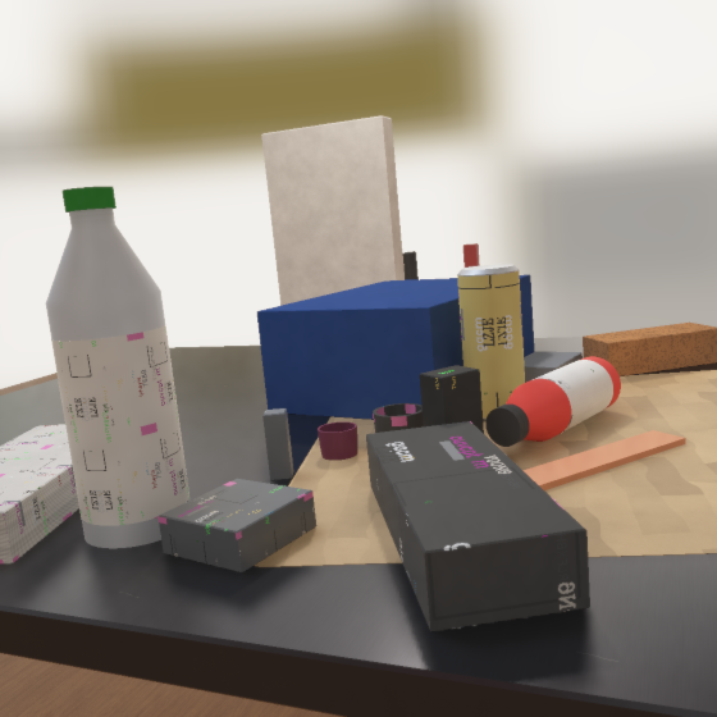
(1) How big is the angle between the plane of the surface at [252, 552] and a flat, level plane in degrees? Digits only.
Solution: 90
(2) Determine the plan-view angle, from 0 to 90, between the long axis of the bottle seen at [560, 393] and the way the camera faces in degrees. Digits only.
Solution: 43
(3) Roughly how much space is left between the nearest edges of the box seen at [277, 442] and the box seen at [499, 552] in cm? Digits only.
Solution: 7
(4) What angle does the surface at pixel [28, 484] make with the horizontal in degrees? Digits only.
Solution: 1
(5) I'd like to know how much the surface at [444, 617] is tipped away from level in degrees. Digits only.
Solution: 90
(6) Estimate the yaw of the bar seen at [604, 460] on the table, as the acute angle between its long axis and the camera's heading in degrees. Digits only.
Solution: 61
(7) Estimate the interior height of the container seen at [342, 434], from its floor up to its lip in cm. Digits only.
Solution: 2
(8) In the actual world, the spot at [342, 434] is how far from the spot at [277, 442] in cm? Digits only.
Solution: 6
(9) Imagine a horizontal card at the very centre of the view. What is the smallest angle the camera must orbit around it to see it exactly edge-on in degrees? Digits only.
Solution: 10
